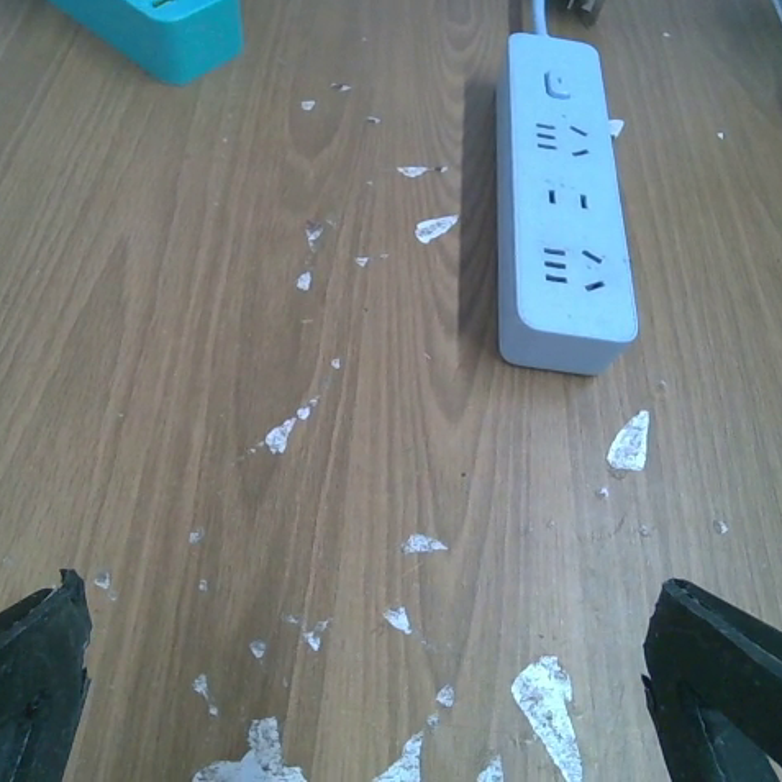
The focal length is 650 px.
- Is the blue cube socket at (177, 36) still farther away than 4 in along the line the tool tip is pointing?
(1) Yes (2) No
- 1
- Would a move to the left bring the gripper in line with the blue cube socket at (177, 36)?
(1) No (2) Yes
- 2
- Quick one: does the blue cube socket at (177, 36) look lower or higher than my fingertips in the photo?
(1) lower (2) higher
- 2
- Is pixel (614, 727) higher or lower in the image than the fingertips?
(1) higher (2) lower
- 2
